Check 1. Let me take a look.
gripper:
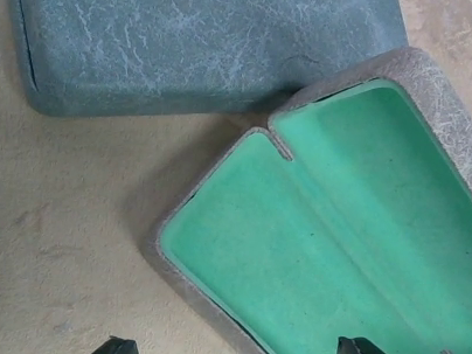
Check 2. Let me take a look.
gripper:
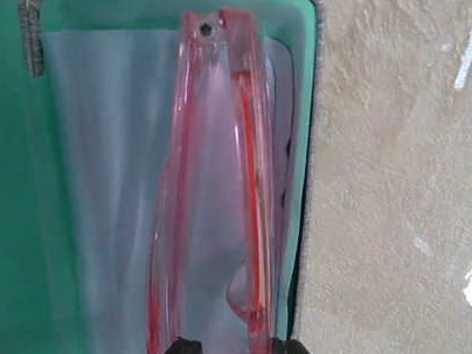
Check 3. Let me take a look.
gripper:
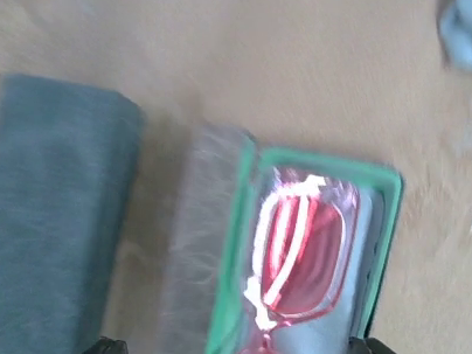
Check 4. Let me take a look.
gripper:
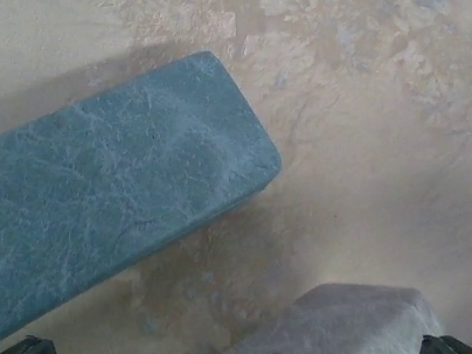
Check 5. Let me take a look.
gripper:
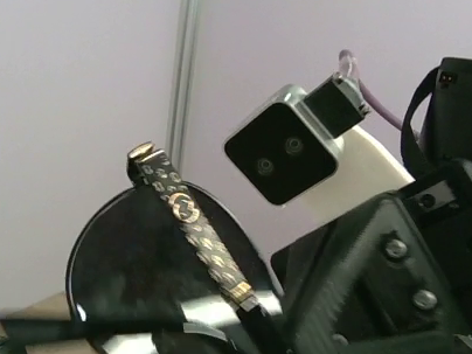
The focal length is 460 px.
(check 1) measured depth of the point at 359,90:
13.0 cm
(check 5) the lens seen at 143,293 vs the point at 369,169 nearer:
the lens seen at 143,293
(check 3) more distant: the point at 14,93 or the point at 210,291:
the point at 14,93
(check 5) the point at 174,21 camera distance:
88.4 cm
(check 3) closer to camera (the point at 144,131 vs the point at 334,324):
the point at 334,324
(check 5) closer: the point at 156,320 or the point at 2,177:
the point at 156,320
